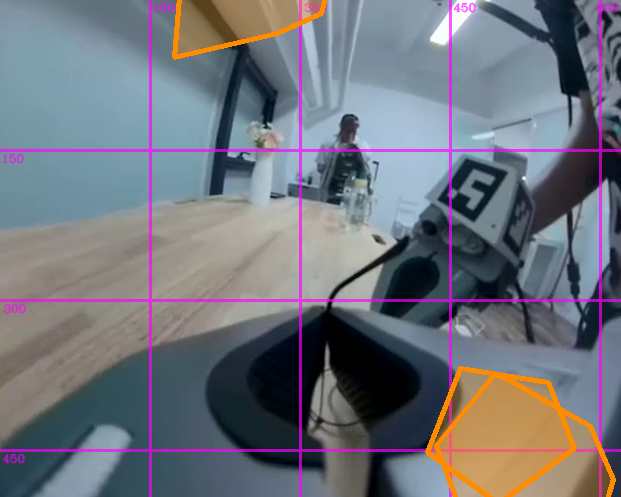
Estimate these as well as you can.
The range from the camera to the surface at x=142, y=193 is 0.89m.
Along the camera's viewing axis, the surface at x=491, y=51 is 1.60m out.
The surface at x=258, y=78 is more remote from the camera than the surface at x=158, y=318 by 1.33m.
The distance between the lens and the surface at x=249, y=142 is 1.95m.
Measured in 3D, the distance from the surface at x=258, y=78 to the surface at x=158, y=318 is 2.14m.
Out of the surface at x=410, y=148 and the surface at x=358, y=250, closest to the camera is the surface at x=358, y=250.
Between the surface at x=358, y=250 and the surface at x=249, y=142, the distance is 1.97m.
